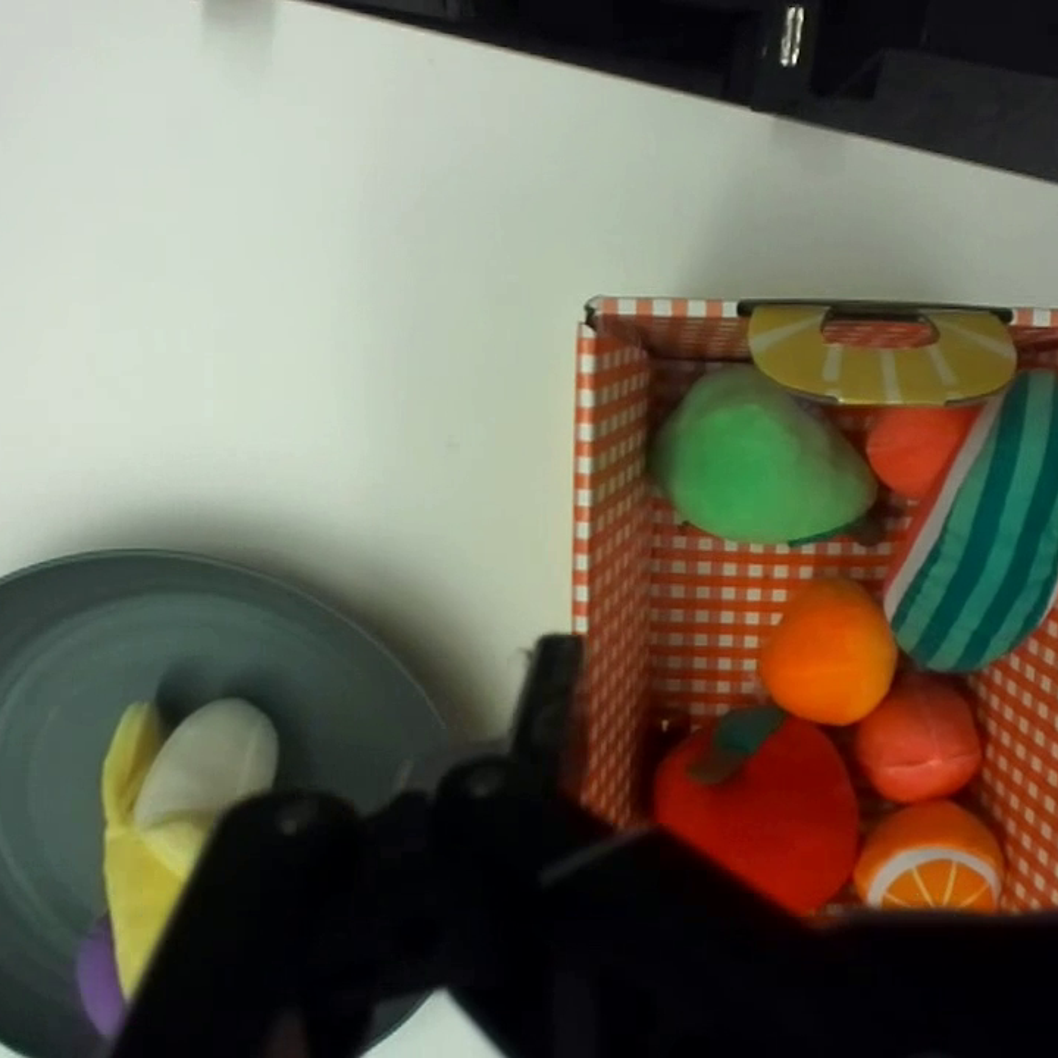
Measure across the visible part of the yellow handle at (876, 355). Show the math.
Actual span ≈ 7.8 cm
Edge pixels: (752, 352), (1016, 360)
Span in the image = √((1016 - 752)² + (360 - 352)²) = 264 px
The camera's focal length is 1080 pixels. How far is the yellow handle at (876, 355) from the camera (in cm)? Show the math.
Distance from the camera = focal length × actual span / span in the image = 1080 × 7.8 / 264 = 31.9 cm
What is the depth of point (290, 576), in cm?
45.7
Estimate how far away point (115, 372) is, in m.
0.430
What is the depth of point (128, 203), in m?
0.412
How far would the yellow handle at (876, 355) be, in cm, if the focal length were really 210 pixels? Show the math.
Distance from the camera = focal length × actual span / span in the image = 210 × 7.8 / 264 = 6.2 cm
